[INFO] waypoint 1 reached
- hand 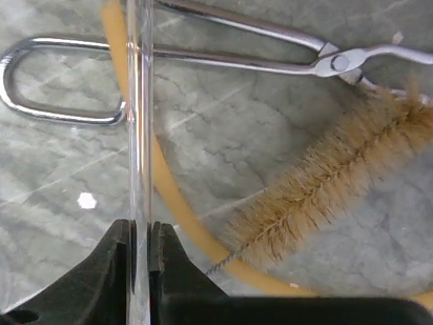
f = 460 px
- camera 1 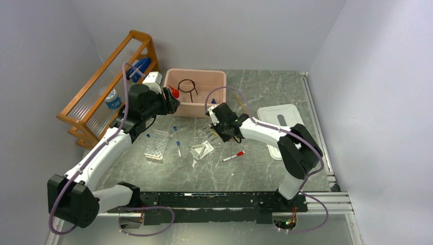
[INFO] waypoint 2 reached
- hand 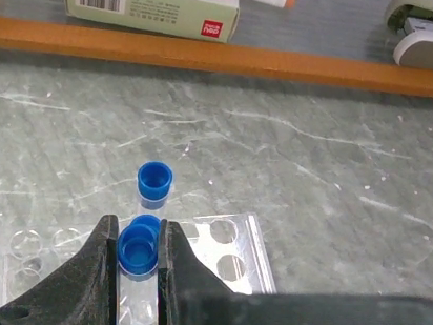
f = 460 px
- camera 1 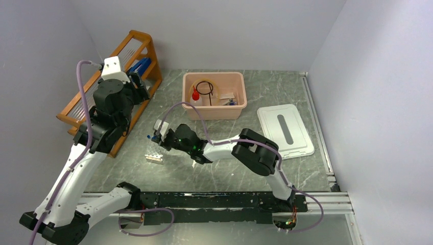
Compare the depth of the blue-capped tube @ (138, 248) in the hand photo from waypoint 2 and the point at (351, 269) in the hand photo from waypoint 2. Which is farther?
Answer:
The point at (351, 269) in the hand photo from waypoint 2
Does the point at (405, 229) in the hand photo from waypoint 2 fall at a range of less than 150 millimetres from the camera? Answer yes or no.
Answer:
No
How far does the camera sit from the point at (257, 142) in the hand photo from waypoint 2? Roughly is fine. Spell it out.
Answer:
Three hundred eight millimetres
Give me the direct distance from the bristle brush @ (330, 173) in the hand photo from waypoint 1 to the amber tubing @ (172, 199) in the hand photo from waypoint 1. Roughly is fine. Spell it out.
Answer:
Sixty-three millimetres
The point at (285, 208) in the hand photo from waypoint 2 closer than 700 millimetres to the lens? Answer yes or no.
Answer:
Yes
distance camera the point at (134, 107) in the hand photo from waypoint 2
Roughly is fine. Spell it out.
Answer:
Two hundred ninety-nine millimetres
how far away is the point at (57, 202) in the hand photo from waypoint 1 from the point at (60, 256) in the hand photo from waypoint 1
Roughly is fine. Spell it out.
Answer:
Twenty-four millimetres
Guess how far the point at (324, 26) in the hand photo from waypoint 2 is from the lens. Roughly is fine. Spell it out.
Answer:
Three hundred sixty-eight millimetres
